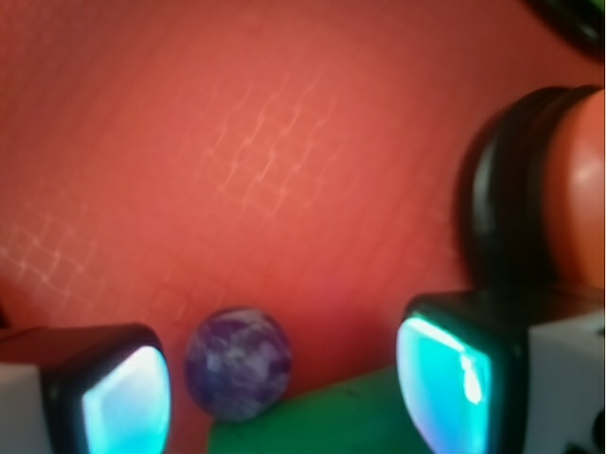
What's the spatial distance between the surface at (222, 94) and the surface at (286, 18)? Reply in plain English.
About 3.5 centimetres apart.
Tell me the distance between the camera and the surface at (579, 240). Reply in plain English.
It's about 6.4 centimetres away.
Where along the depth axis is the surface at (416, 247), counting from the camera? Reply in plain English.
Its depth is about 9.4 centimetres.
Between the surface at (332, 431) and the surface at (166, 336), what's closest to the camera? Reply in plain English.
I'd say the surface at (332, 431).
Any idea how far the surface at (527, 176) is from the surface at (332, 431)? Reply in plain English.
About 7.7 centimetres apart.
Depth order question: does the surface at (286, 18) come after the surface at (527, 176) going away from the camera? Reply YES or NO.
YES
